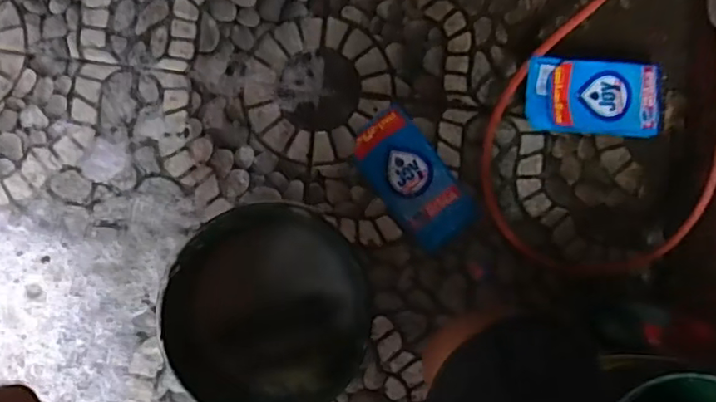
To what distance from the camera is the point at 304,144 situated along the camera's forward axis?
2.214 ft

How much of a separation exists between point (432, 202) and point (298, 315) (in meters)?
0.192

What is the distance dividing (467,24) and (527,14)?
71mm

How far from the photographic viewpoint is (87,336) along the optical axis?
2.032 ft

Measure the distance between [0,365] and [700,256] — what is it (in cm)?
73.7

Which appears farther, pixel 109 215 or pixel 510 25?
pixel 510 25

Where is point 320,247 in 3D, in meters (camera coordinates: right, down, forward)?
(-0.040, 0.050, 0.629)

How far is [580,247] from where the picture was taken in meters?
0.693

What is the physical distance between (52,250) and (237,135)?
0.231 metres

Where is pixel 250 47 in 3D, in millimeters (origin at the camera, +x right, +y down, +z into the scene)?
(-119, -167, 681)

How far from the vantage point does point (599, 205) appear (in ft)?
2.292

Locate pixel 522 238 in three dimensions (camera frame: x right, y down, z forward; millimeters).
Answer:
(184, 44, 689)

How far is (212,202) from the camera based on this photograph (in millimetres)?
654

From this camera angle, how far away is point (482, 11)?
2.348 feet

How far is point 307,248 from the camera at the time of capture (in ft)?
2.067

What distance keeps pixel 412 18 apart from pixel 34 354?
54.8 centimetres

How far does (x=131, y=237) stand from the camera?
0.640 meters

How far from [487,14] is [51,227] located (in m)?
0.536

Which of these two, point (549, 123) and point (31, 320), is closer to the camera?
point (31, 320)

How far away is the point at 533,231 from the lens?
68.7cm
